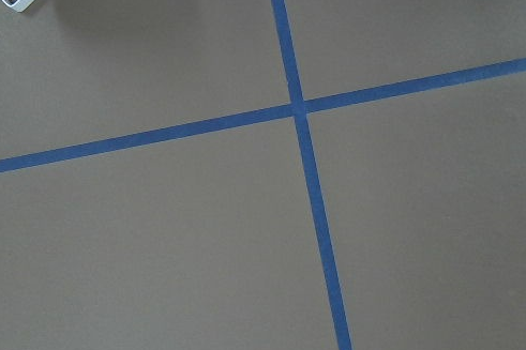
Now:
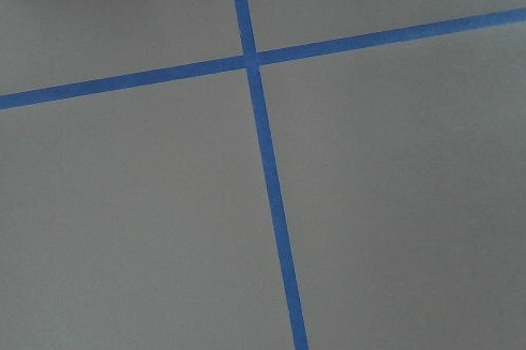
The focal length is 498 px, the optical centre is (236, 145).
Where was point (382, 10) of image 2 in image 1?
[428, 55]
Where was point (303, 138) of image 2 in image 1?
[351, 183]
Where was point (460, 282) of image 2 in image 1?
[514, 326]
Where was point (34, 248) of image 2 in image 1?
[98, 288]
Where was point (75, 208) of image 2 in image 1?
[135, 250]
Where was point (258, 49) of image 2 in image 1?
[305, 98]
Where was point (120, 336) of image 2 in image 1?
out of view
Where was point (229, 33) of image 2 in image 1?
[277, 83]
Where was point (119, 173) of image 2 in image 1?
[175, 218]
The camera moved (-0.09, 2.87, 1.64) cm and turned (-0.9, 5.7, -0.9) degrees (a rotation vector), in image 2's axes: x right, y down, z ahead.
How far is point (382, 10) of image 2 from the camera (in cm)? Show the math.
Same point in image 1: (428, 55)
Lens distortion: small
Corrected for the turn = (428, 55) rotated by (0.9, -5.7, 0.9) degrees = (375, 53)
Shift in y = 53 − 10 = 43 px
Pixels from centre = 53 − 145 = -92 px
Depth = (focal length × move down − pixels from centre × move ahead) / shift = (498 × 2.87 − (-92) × 1.64) / 43 = (1429.26 − (-150.88)) / 43 = 1580.14 / 43 = 36.7 cm
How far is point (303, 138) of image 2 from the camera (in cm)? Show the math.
Same point in image 1: (351, 183)
Lens distortion: small
Corrected for the turn = (351, 183) rotated by (0.9, -5.7, 0.9) degrees = (299, 176)
Shift in y = 176 − 138 = 38 px
Pixels from centre = 176 − 145 = 31 px
Depth = (focal length × move down − pixels from centre × move ahead) / shift = (498 × 2.87 − 31 × 1.64) / 38 = (1429.26 − 50.84) / 38 = 1378.42 / 38 = 36.3 cm
